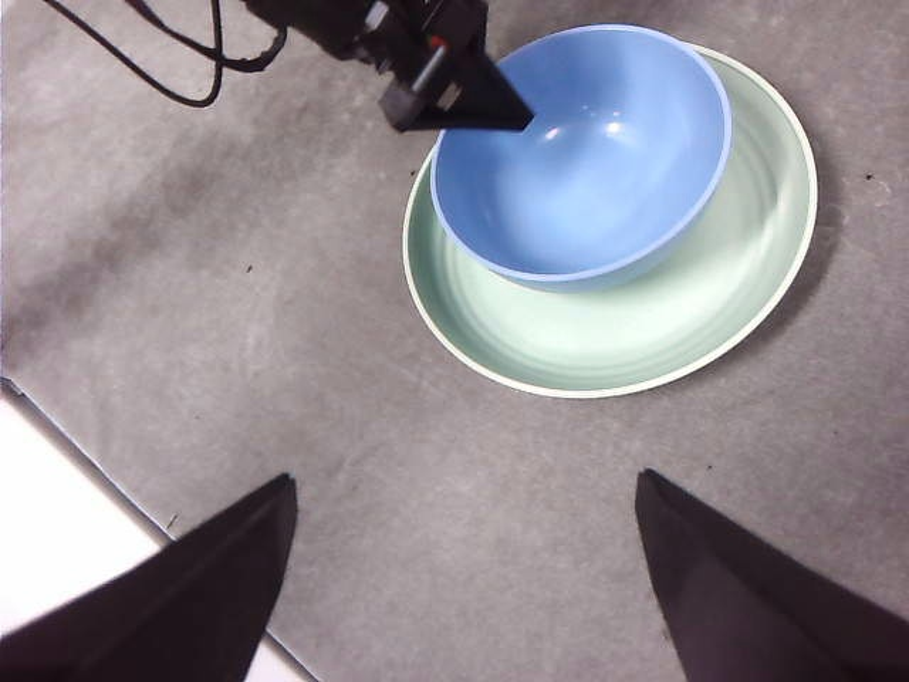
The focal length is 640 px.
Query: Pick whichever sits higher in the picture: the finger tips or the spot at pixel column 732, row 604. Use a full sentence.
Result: In the picture, the finger tips appear higher than the spot at pixel column 732, row 604.
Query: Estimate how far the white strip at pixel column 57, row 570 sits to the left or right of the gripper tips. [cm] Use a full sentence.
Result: Compared with the fingertips, the white strip at pixel column 57, row 570 sits off to the side by 23.7 cm left.
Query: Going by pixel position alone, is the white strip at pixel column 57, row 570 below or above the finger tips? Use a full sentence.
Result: In the photo, the white strip at pixel column 57, row 570 is below the finger tips.
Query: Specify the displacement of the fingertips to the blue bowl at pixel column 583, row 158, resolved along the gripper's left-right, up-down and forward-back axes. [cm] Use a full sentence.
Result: Your fingertips get to the blue bowl at pixel column 583, row 158 if you move the hand 6.3 cm right, 3.7 cm up and 25.7 cm forward.
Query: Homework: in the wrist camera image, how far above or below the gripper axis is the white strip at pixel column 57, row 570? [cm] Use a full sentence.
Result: Seen from the wrist camera, the white strip at pixel column 57, row 570 sits off the gripper axis vertically, at 18.7 cm down.
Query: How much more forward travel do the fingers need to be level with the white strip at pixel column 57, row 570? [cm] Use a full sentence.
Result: The axial distance from the jaws to the white strip at pixel column 57, row 570 is 19.4 cm.
